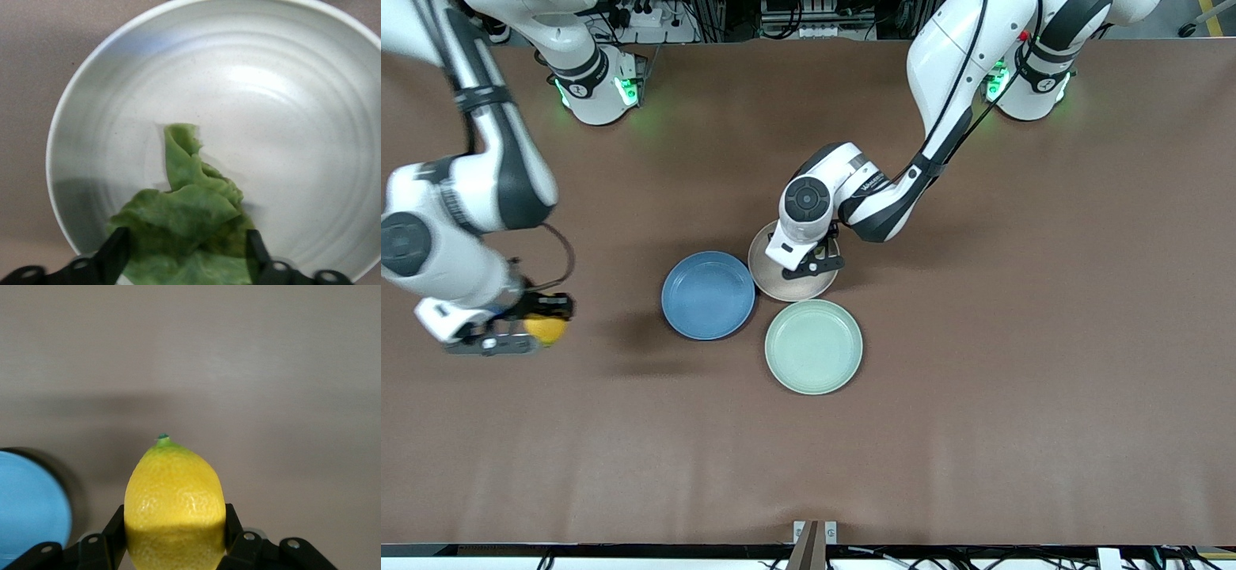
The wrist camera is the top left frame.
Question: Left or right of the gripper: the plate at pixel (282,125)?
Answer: right

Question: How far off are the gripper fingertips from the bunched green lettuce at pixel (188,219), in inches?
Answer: 1.4 inches

